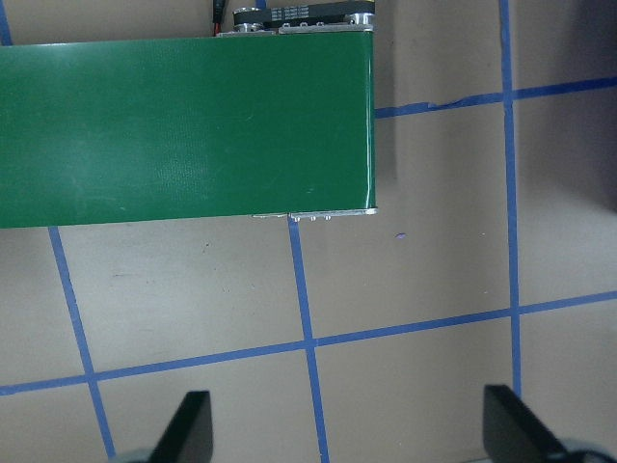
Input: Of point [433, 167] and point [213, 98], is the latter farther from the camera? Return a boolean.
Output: False
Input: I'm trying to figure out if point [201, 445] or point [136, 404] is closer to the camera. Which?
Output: Point [201, 445]
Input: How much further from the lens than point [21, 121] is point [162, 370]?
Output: 5.1 inches
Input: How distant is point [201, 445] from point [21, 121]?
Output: 14.0 inches
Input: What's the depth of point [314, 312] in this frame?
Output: 19.6 inches
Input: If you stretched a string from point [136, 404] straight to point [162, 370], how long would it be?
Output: 2.1 inches
